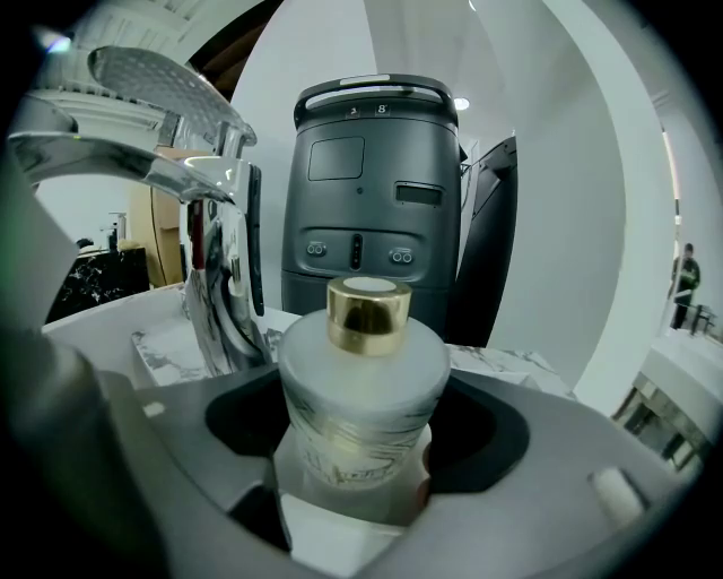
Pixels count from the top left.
The camera depth at the dark grey machine at (367, 225) is 41.4 cm.
From the viewpoint of this photo, pixel (280, 155) is 57.5 cm away.
By my estimate, pixel (393, 154) is 36.4 cm from the camera.
From the lens, pixel (311, 264) is about 47.1 cm away.
By my estimate, pixel (339, 181) is 40.4 cm from the camera.
